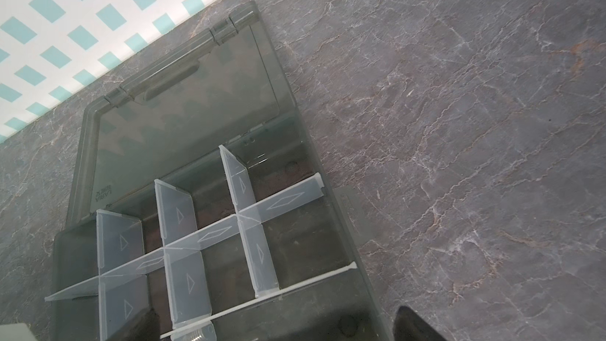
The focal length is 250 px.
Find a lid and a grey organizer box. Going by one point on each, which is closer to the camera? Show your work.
Lid: pixel (214, 89), depth: about 32.5 cm
Grey organizer box: pixel (222, 244), depth: about 25.8 cm
Compare the depths: 25.8 < 32.5
Closer to the camera: grey organizer box
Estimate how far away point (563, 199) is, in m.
0.182
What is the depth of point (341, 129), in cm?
25.3
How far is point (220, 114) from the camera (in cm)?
31.0
